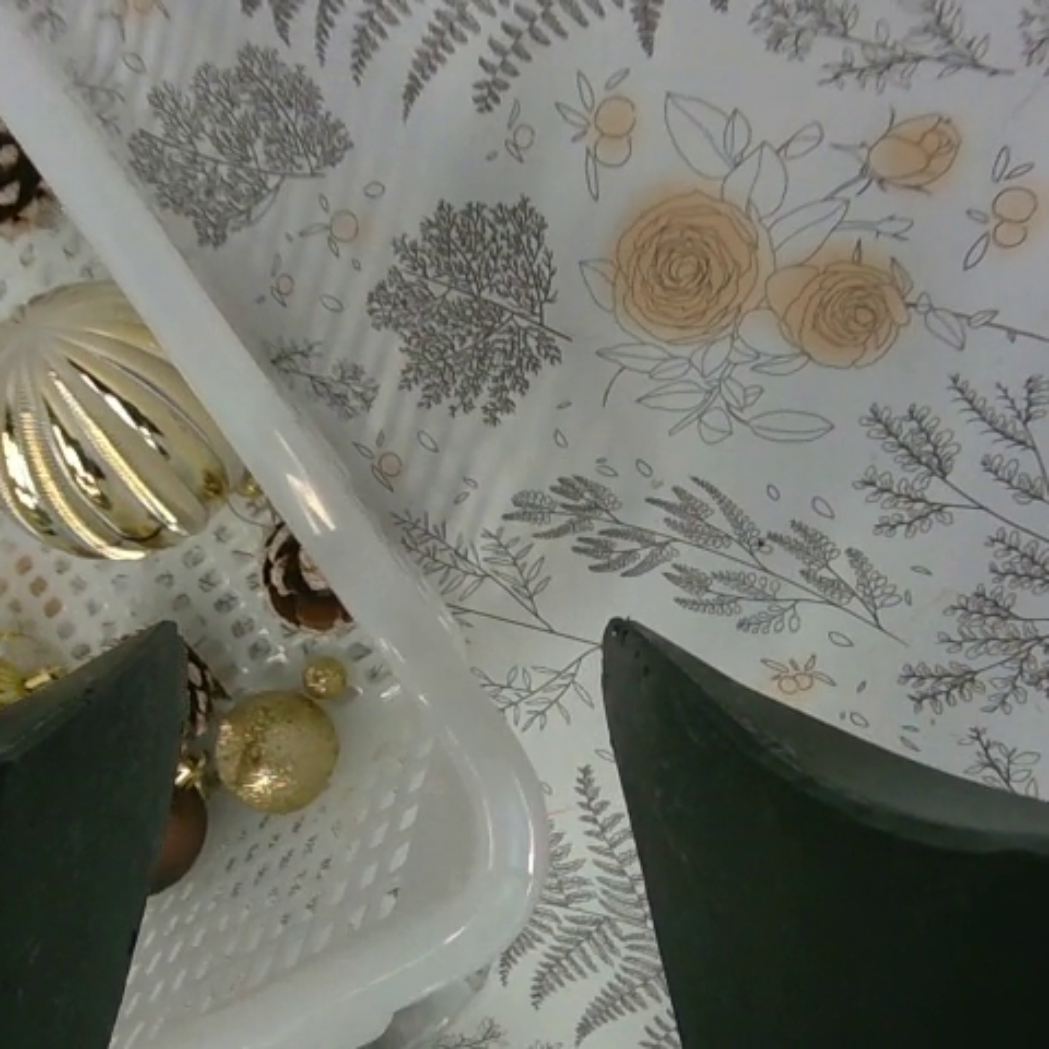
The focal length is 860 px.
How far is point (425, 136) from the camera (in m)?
0.24
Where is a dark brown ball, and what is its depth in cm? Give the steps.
Pixel: (184, 835)
Edges: (168, 886), (196, 792)
Apparent size = √((196 − 168)² + (886 − 792)²) = 98 px
Physical size ≈ 3.1 cm
Depth = focal length × physical size ÷ apparent size = 860 × 3.1 ÷ 98 = 27.2 cm
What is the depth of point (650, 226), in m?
0.23
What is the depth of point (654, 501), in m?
0.24
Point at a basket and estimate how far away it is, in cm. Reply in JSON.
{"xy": [320, 918], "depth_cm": 20.7}
